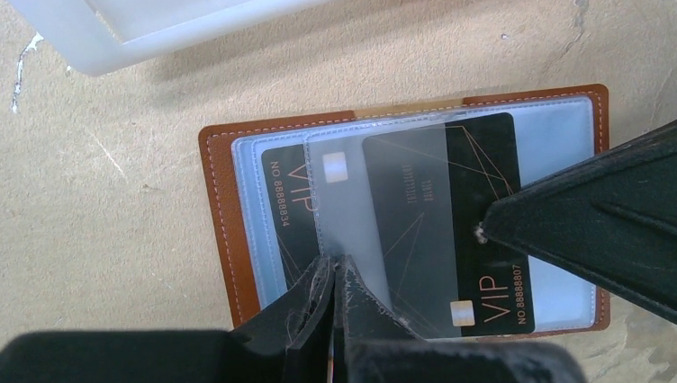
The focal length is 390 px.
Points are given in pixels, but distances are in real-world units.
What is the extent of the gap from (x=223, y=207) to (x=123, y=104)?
2.02 inches

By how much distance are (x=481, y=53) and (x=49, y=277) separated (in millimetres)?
189

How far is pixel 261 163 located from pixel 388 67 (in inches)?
2.41

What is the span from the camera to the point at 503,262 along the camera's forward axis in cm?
15.4

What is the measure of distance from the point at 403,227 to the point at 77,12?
12.0cm

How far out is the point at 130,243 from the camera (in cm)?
15.2

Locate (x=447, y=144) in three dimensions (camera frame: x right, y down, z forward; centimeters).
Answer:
(4.2, -1.8, 14.6)

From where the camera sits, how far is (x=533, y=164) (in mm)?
151

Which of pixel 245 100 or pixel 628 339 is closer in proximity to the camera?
pixel 245 100

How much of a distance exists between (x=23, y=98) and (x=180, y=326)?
0.101 metres

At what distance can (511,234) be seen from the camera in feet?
0.436

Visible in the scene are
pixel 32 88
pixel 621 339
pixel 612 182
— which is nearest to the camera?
pixel 612 182

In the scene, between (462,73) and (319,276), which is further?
(462,73)

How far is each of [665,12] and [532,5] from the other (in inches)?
2.39

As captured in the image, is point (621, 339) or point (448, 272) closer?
point (448, 272)

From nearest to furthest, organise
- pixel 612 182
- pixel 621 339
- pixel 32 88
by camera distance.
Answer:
pixel 612 182 → pixel 32 88 → pixel 621 339

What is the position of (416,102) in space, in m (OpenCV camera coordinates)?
(0.031, -0.035, 0.154)

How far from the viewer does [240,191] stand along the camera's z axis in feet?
0.488

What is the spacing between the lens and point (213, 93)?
0.147 m

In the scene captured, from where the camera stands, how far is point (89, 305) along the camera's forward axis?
0.154m

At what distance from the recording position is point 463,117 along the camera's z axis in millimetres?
146

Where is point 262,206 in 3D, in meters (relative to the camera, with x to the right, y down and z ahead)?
(-0.029, 0.006, 0.148)

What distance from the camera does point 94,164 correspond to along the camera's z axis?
0.480 ft
